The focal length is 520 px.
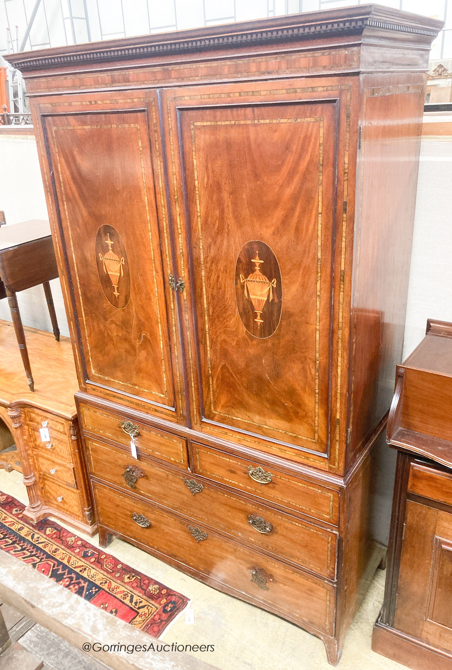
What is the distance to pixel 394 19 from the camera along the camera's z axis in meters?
1.28

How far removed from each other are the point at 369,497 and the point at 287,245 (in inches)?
43.7

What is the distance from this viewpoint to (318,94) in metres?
1.26

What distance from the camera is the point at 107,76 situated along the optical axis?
160cm

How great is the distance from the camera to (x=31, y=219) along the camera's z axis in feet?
9.84

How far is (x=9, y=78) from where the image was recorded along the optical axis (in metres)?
3.43

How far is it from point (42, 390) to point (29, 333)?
82cm

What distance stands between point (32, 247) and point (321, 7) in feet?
5.37

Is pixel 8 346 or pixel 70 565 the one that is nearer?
pixel 70 565

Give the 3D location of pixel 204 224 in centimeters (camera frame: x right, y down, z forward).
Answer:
(-7, -34, 159)

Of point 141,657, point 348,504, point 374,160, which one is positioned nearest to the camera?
point 141,657

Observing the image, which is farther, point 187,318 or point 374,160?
point 187,318

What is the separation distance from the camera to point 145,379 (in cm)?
201

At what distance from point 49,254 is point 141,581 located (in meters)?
1.62

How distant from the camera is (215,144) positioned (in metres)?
1.46

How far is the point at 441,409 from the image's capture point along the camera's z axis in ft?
5.06

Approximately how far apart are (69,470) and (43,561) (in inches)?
17.2

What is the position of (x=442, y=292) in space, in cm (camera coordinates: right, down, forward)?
(82, -16, 196)

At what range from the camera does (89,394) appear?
2.23m

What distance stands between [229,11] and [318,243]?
1545 mm

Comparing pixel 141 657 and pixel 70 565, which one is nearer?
pixel 141 657

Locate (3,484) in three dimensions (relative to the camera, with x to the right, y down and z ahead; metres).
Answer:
(-1.28, 0.87, 2.98)

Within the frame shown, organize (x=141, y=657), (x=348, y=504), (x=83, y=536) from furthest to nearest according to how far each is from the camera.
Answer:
(x=83, y=536), (x=348, y=504), (x=141, y=657)
